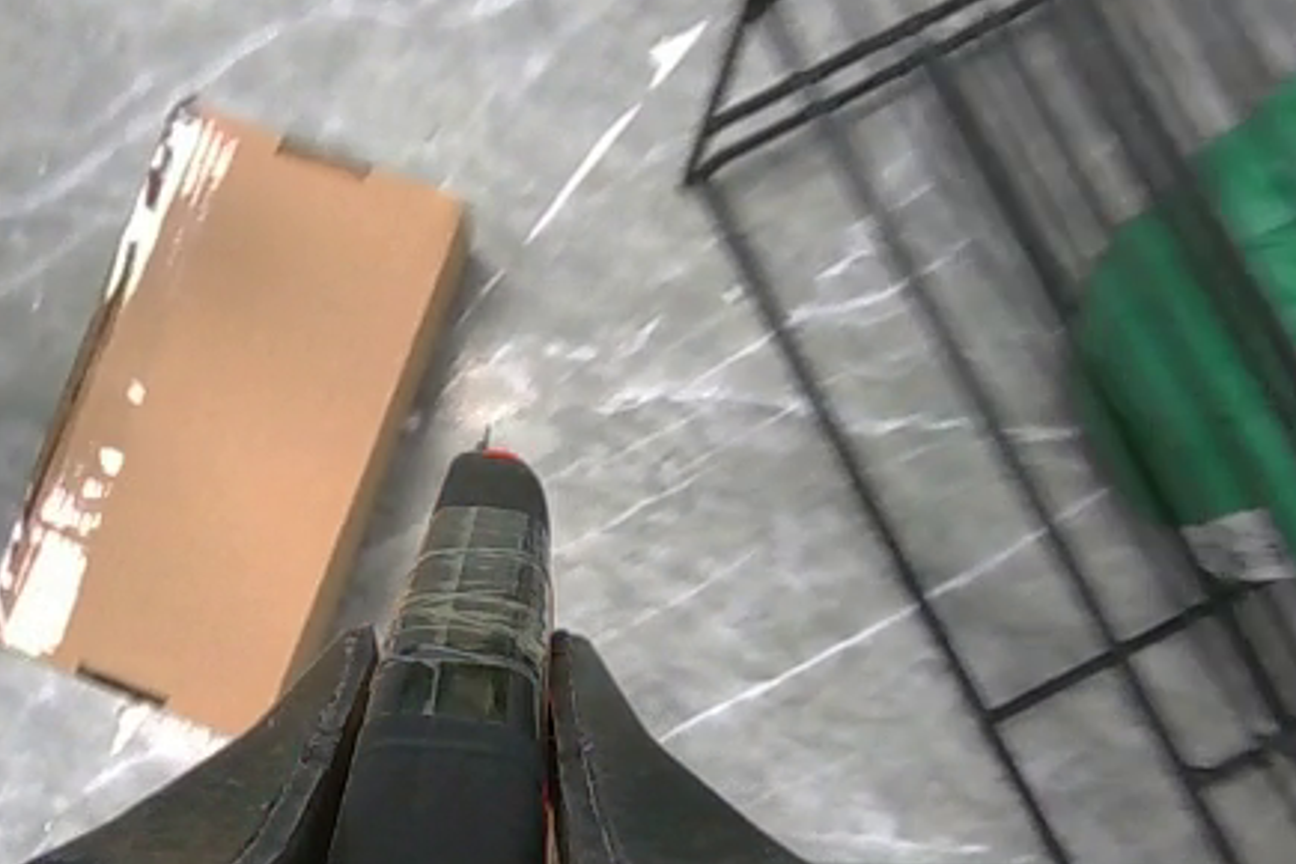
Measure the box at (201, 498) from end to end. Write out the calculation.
Real span ≈ 17.7 cm
Opposite edges: (130, 692), (328, 156)
Span in pixels = √((328 − 130)² + (692 − 156)²) = 571 px
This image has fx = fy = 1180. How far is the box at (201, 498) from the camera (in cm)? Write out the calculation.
Distance from the camera = focal length × real span ÷ span in pixels = 1180 × 17.7 ÷ 571 = 36.6 cm
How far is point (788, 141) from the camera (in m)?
0.415
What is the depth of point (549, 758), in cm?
11.5
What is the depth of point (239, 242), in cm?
36.4
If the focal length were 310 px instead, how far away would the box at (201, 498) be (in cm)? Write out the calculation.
Distance from the camera = focal length × real span ÷ span in pixels = 310 × 17.7 ÷ 571 = 9.6 cm
